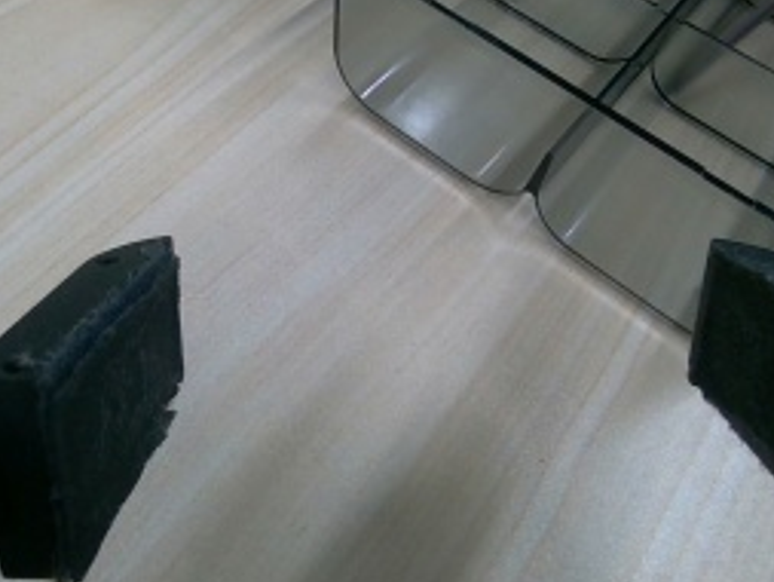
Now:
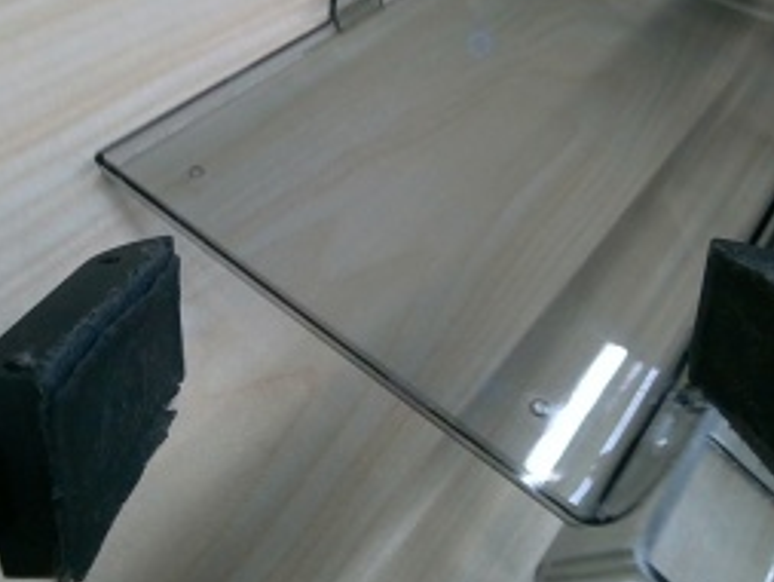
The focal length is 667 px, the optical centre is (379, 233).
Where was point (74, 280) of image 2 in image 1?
on the gripper
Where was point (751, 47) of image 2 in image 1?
out of view
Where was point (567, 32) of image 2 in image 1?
out of view
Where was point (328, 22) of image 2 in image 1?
out of view
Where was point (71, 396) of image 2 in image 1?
on the gripper
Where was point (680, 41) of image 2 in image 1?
out of view
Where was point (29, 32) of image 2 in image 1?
out of view
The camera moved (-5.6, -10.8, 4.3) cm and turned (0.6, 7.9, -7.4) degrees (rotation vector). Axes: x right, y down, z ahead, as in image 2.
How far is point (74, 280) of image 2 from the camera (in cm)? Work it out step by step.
Same point in image 1: it moves with the camera, so can't triangulate
Depth by eye ~ 8.3 cm
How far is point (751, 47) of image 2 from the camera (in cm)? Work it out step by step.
Same point in image 1: out of view, so can't triangulate
Depth by eye ~ 25.5 cm
